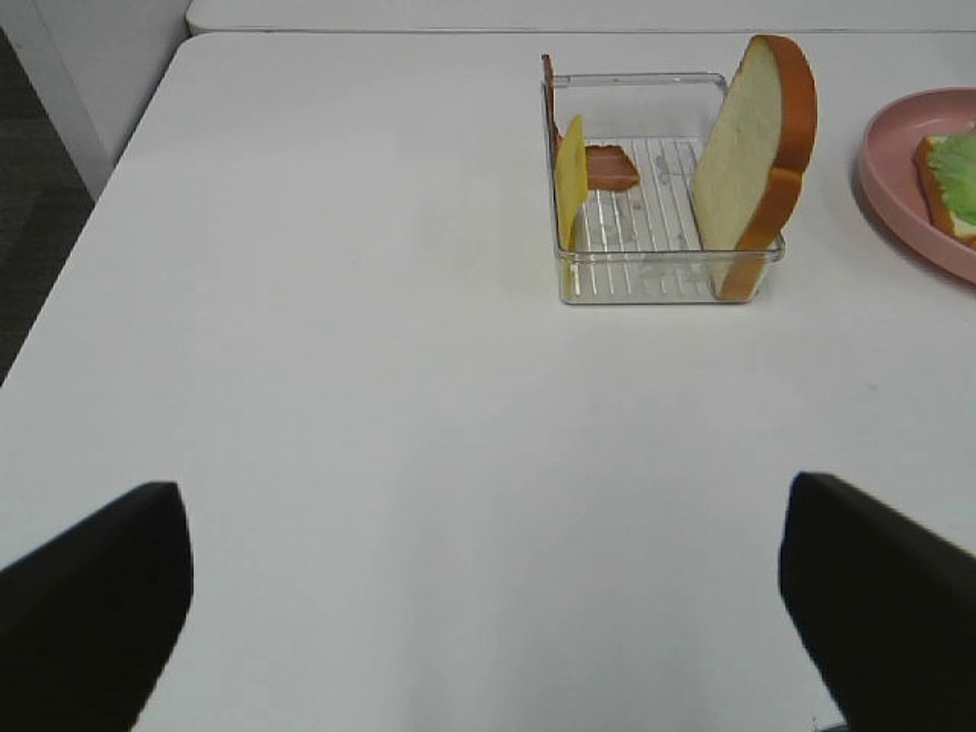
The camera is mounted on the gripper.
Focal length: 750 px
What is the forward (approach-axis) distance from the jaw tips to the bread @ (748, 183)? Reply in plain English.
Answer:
To be level with the bread @ (748, 183), the gripper must still advance 13.2 inches.
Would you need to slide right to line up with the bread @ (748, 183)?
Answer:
yep
